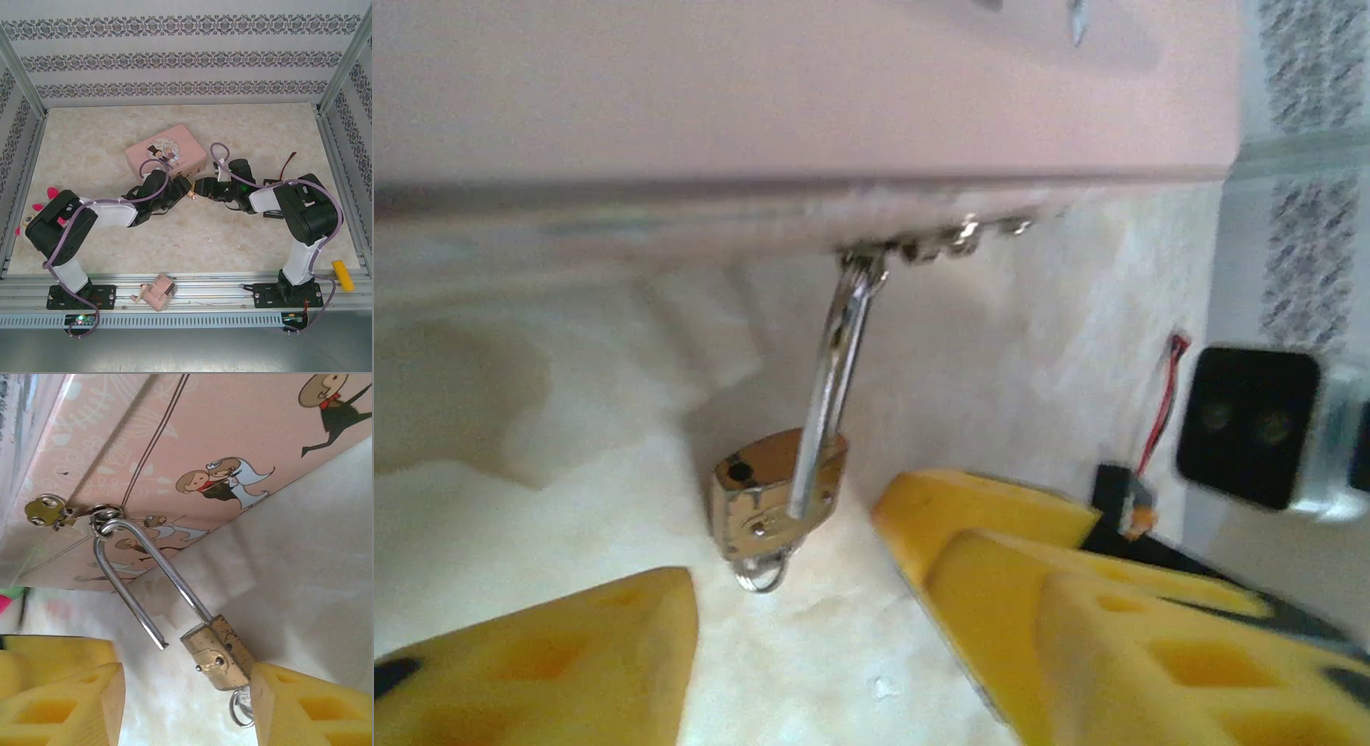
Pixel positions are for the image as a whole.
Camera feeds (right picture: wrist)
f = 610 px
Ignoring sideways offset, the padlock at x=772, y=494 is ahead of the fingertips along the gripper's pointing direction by 3.4 cm.
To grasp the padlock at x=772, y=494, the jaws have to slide left.
